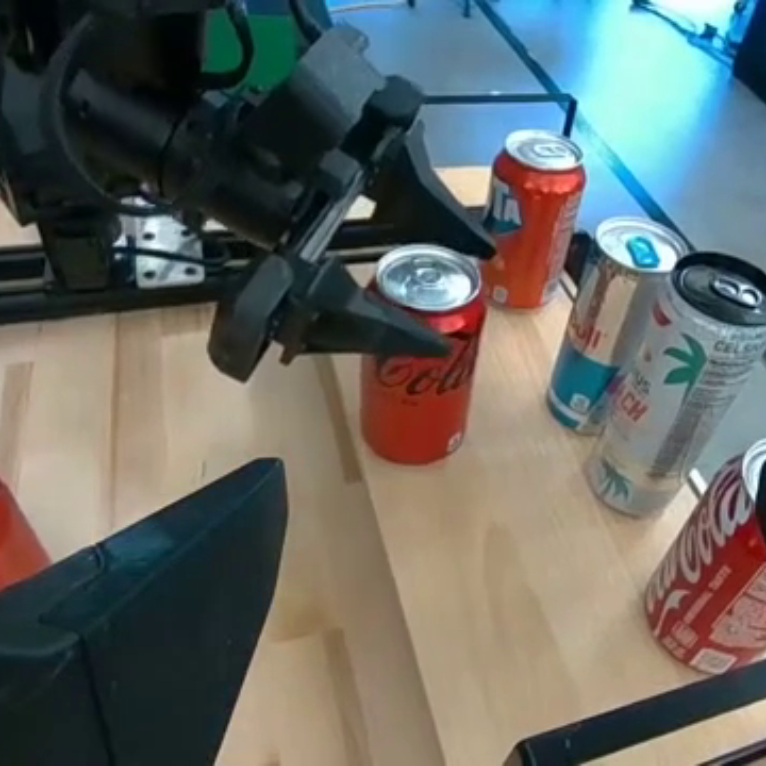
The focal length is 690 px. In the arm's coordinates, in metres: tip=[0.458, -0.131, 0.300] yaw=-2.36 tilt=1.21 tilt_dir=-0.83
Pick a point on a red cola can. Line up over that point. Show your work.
Red cola can: pixel (537, 167)
Going straight down, the gripper lands: below the picture
Error right in the picture ≈ 0.042 m
Error up in the picture ≈ 0.362 m
Picture right, in the arm's axes = (cos(yaw), sin(yaw)) = (cos(-2.36), sin(-2.36)) = (-0.710, -0.704)
Picture up, in the arm's axes = (-sin(yaw), cos(yaw)) = (0.704, -0.710)
Move = error right × picture right + error up × picture up = 0.042 × (-0.710, -0.704) + 0.362 × (0.704, -0.710) = (0.225, -0.287) m
New position = tip + move = (0.458, -0.131) + (0.225, -0.287) = (0.683, -0.418) m
Length of the move = √(0.225² + (-0.287)²) = 0.365 m
Lined up before moving (within 0.02 m)? 0.365 ≥ 0.02, so no
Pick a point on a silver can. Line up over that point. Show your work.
Silver can: pixel (718, 307)
Going straight down, the gripper lands: below the picture
Error right in the picture ≈ 0.110 m
Error up in the picture ≈ 0.188 m
Picture right, in the arm's axes = (cos(yaw), sin(yaw)) = (cos(-2.36), sin(-2.36)) = (-0.710, -0.704)
Picture up, in the arm's axes = (-sin(yaw), cos(yaw)) = (0.704, -0.710)
Move = error right × picture right + error up × picture up = 0.110 × (-0.710, -0.704) + 0.188 × (0.704, -0.710) = (0.054, -0.211) m
New position = tip + move = (0.458, -0.131) + (0.054, -0.211) = (0.512, -0.342) m
Length of the move = √(0.054² + (-0.211)²) = 0.218 m
Lined up before moving (within 0.02 m)? 0.218 ≥ 0.02, so no
